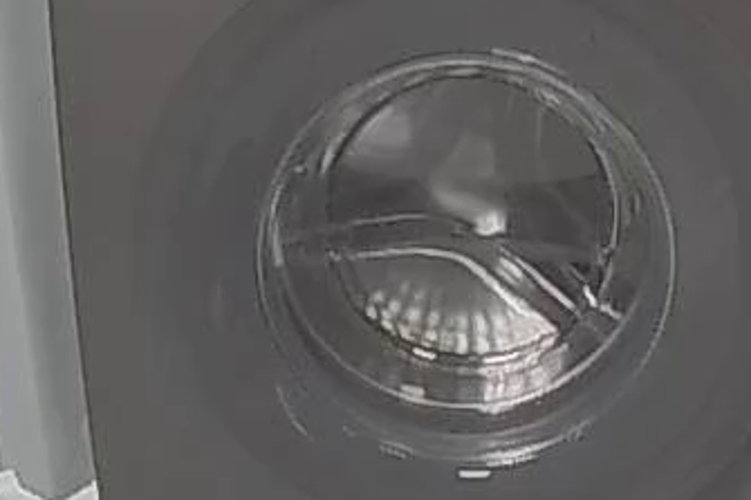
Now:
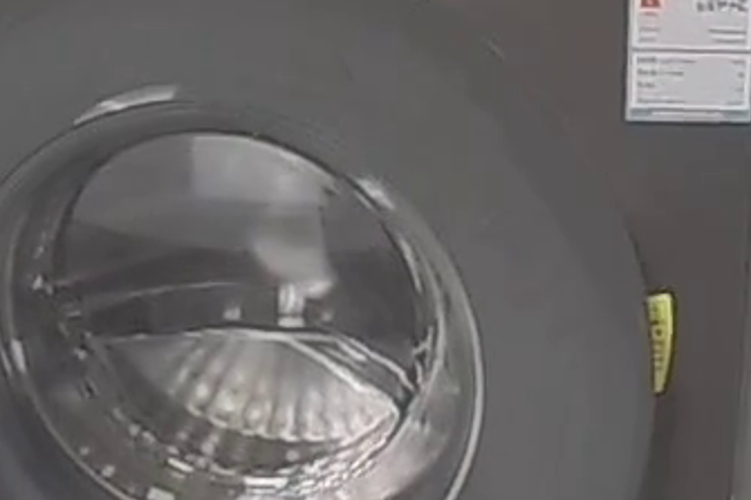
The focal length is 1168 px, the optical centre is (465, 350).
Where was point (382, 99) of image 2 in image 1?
[608, 57]
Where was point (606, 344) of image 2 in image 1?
out of view
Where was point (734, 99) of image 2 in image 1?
out of view
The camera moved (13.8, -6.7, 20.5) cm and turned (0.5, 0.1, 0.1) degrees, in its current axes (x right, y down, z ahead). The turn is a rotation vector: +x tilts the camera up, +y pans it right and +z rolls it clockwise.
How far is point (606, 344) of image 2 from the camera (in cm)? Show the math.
Same point in image 1: out of view, so can't triangulate
Depth ≈ 58.7 cm
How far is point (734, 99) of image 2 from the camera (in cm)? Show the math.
Same point in image 1: out of view, so can't triangulate
Depth ≈ 58.8 cm
